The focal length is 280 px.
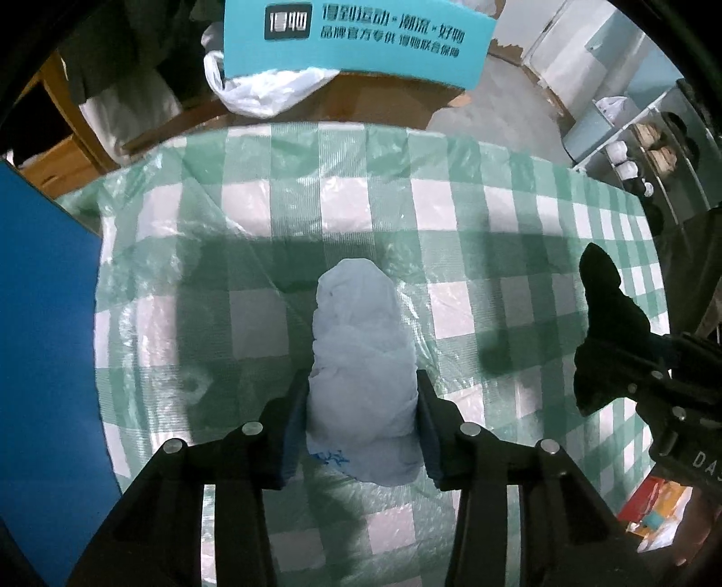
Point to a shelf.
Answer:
[645, 153]

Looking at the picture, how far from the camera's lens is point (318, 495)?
0.125 meters

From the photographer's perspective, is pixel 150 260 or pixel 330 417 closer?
pixel 330 417

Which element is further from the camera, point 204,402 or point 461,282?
point 461,282

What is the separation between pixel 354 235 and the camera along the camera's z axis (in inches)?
6.14

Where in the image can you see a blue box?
(40,342)

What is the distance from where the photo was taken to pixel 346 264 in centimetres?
11.2

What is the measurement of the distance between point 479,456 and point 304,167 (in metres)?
0.165

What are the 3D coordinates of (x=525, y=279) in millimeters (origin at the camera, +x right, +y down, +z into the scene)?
(125, -19, 181)

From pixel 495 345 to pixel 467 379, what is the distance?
0.104 ft

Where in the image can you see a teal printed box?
(361, 40)

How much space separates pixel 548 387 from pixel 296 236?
21.3cm

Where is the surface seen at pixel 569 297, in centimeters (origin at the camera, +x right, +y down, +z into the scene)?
(18.3, -0.7, 19.0)

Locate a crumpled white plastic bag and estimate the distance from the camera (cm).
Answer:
(361, 352), 9.5 cm

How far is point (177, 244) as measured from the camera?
0.123m

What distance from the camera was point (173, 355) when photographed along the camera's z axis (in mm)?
115

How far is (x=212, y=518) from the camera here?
0.331 ft

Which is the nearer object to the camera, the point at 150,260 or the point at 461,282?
the point at 150,260

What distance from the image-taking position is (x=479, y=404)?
160 millimetres

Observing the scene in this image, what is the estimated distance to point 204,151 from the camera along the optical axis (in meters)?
0.133

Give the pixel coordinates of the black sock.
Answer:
(605, 307)

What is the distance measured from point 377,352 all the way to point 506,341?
0.121 meters

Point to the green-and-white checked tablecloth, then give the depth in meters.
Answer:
(474,216), 0.175 meters
